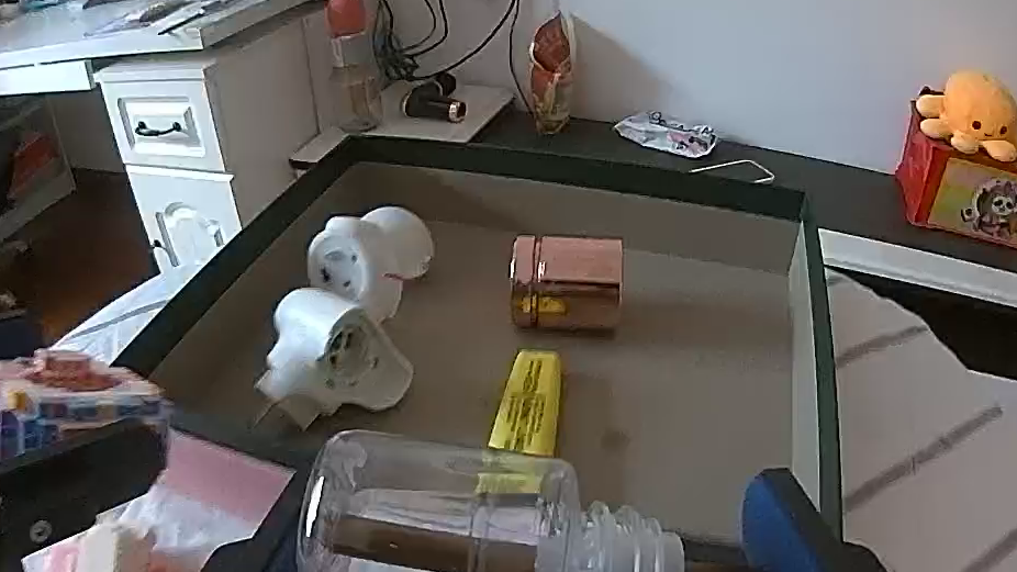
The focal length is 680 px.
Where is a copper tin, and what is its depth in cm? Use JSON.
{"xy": [567, 282], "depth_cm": 30.9}
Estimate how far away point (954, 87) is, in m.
0.932
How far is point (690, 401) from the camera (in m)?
0.299
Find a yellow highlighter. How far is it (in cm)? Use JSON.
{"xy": [522, 411], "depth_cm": 27.8}
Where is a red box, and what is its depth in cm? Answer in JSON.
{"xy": [992, 197], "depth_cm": 95.1}
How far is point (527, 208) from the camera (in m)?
0.397
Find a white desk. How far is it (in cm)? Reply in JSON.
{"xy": [156, 125], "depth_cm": 99.2}
